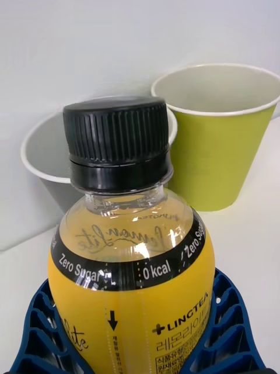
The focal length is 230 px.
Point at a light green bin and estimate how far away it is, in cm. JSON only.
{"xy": [221, 152], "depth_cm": 34.9}
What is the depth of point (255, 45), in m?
0.489
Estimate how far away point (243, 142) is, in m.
0.339
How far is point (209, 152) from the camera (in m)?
0.352
